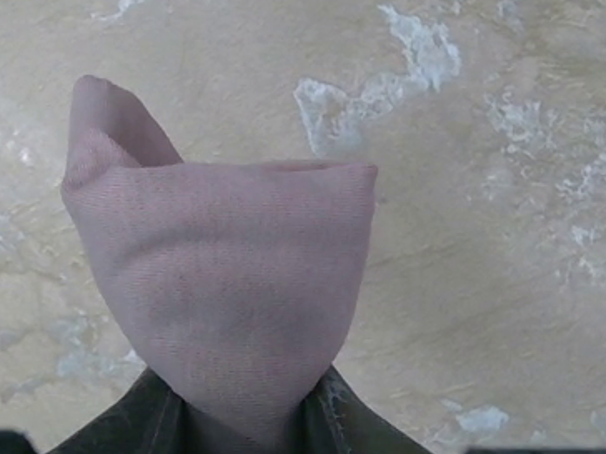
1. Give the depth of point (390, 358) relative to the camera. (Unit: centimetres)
roughly 25.4 cm
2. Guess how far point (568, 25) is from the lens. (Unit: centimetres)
roughly 23.2 cm
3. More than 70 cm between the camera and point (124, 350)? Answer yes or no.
no
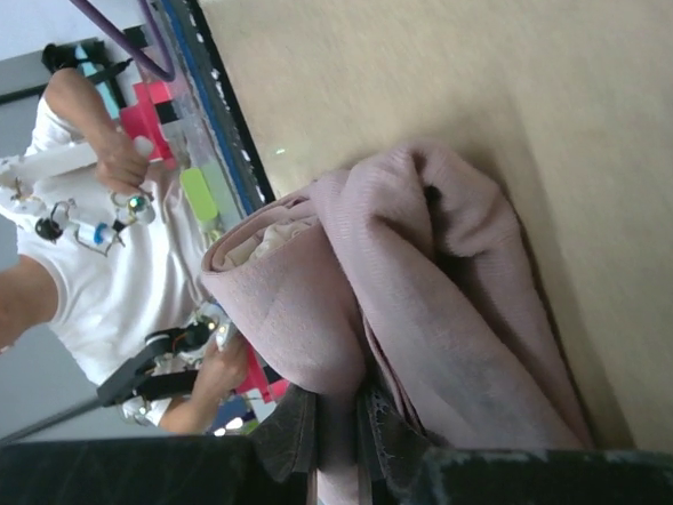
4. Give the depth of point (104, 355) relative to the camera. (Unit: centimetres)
roughly 113.2 cm
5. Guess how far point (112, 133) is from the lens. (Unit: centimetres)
roughly 86.5 cm
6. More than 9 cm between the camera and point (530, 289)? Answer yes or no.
no
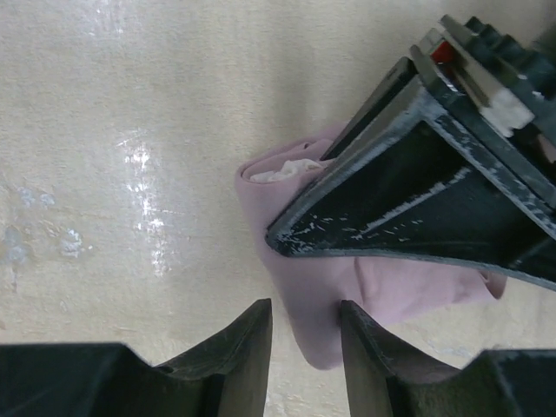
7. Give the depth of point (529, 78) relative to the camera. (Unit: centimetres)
roughly 7.4 cm
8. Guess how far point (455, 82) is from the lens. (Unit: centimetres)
roughly 9.2 cm
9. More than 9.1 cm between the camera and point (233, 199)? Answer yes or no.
yes
